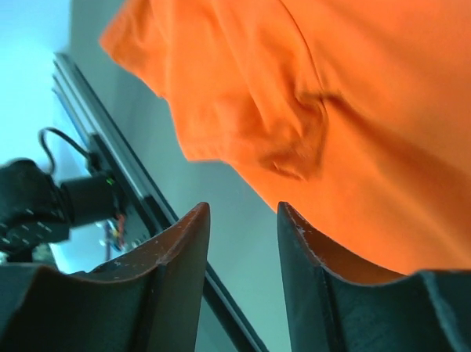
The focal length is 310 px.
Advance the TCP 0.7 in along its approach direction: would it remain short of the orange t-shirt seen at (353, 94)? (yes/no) Yes.
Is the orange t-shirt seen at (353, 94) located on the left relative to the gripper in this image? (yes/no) No.
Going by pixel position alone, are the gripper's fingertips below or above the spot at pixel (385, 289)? Above.
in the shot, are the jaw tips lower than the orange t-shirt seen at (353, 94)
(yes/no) Yes.
